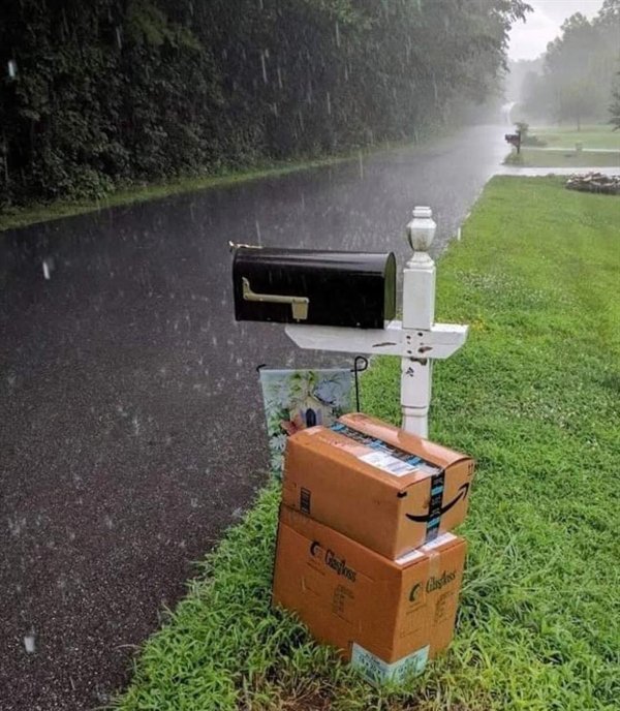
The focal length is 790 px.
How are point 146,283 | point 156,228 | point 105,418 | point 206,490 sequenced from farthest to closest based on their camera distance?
point 156,228 > point 146,283 > point 105,418 > point 206,490

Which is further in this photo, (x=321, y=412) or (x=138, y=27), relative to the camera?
(x=138, y=27)

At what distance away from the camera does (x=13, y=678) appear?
261 centimetres

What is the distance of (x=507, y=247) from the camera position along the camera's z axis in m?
10.6

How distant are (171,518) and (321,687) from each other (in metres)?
1.35

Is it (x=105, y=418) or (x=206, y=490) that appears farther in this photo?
(x=105, y=418)

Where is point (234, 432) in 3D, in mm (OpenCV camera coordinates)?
(-436, 442, 4562)

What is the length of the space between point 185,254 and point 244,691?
7.92m

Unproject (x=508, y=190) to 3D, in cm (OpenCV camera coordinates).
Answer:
(452, -374, 1805)

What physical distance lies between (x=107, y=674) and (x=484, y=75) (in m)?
60.8

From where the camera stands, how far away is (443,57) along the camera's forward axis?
3716 cm

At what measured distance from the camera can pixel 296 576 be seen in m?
2.65

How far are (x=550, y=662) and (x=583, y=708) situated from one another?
0.71 ft

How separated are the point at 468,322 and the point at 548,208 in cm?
966

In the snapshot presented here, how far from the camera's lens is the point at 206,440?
14.6ft

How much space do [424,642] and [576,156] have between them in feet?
112

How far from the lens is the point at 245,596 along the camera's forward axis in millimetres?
2891

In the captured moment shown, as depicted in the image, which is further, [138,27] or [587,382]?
[138,27]

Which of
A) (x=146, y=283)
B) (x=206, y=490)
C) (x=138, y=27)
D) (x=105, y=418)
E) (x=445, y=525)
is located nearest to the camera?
(x=445, y=525)

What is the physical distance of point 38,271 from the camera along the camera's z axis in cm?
882

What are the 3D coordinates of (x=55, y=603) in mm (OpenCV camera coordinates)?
(-959, 932, 2994)

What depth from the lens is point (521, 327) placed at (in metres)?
6.68

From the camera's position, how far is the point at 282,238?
439 inches
